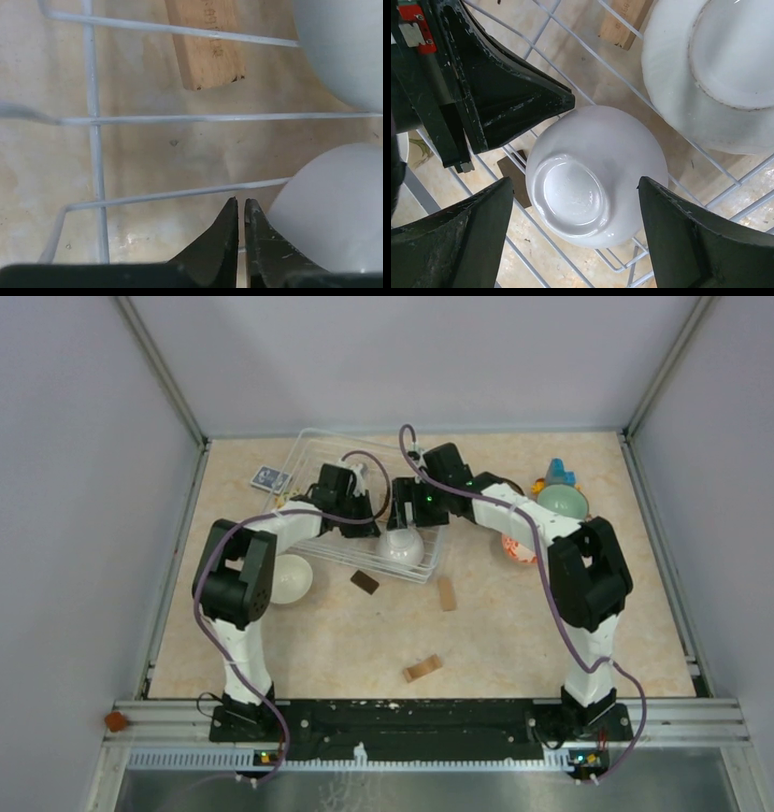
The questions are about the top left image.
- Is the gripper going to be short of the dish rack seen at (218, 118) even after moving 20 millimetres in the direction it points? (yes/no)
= yes
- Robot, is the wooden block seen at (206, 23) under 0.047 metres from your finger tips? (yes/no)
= no
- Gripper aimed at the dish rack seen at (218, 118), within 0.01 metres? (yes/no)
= no
